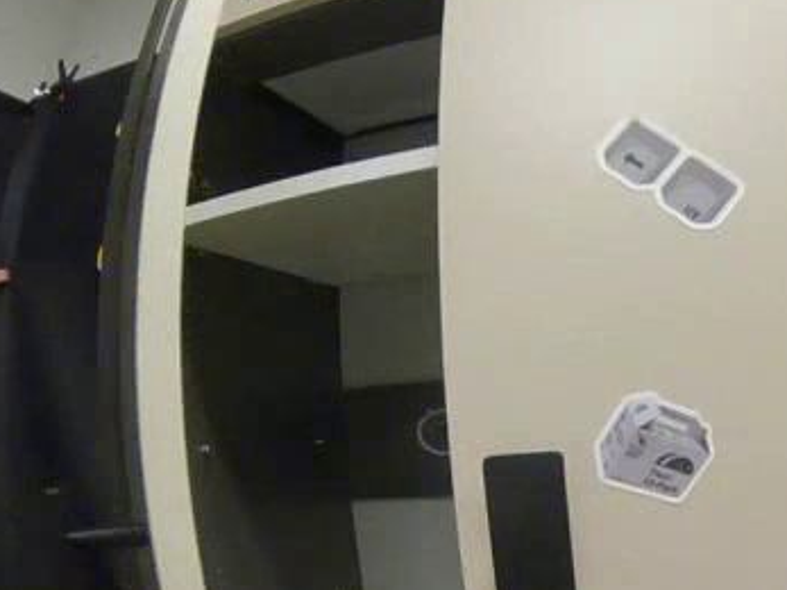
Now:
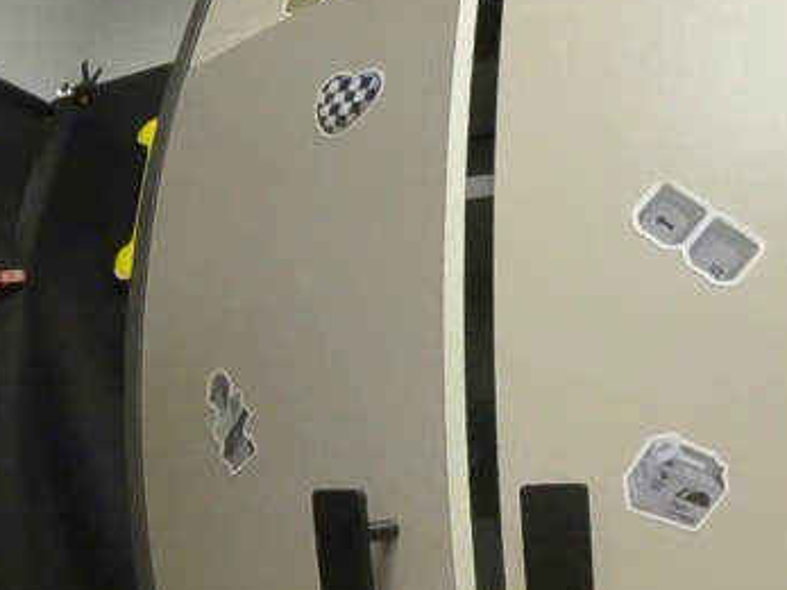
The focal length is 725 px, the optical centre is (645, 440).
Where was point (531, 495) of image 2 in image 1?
[497, 467]
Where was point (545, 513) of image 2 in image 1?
[514, 487]
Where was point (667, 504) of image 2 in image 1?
[646, 473]
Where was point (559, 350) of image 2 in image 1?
[527, 312]
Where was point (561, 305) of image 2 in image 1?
[528, 265]
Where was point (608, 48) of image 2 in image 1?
[571, 6]
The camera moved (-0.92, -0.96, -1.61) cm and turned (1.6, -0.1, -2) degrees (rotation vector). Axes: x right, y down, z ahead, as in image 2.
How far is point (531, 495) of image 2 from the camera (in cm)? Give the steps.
Same point in image 1: (497, 467)
Lens distortion: too large to triangulate
Depth: about 31.0 cm
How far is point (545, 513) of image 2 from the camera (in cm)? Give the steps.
Same point in image 1: (514, 487)
Lens distortion: too large to triangulate
Depth: about 31.0 cm
